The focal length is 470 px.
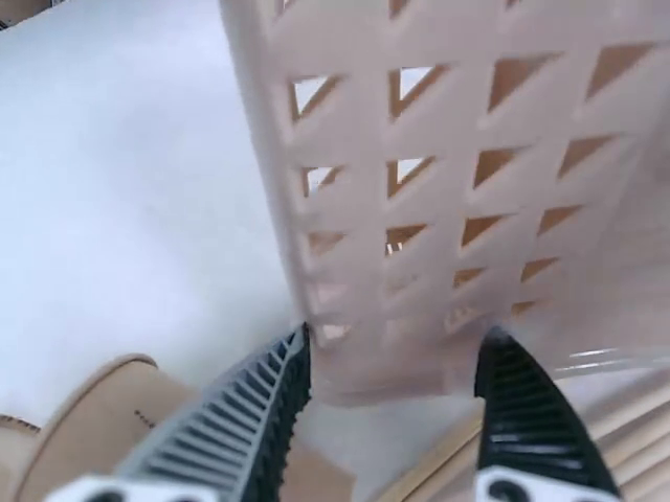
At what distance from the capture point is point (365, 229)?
93 millimetres

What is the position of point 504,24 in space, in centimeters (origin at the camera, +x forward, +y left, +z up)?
(6.3, -2.3, 3.0)

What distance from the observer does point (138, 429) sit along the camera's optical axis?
0.134 metres

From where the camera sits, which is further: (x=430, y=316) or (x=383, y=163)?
(x=430, y=316)

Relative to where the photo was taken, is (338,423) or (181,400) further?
(338,423)

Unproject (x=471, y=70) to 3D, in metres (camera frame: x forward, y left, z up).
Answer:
(0.068, -0.020, 0.026)

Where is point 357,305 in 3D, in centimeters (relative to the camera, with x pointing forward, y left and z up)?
(11.3, -0.5, -1.3)

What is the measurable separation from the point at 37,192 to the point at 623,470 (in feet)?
0.969

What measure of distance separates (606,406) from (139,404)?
0.157 meters

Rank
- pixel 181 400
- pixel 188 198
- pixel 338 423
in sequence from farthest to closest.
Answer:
1. pixel 188 198
2. pixel 338 423
3. pixel 181 400

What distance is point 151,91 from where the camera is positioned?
265 millimetres

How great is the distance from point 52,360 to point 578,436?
220mm

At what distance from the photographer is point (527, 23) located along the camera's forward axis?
2.50 inches

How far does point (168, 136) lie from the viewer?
0.252 m

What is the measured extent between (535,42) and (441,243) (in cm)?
4.1

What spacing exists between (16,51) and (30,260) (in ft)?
0.497

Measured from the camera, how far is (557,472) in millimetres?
78

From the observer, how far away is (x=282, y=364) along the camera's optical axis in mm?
111

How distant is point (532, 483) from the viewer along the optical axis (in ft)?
0.239

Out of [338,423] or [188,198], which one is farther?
[188,198]

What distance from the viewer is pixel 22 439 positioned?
0.597 ft

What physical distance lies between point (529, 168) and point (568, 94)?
0.046 feet

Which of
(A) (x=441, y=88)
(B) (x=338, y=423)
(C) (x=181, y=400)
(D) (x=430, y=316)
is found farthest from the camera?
(B) (x=338, y=423)
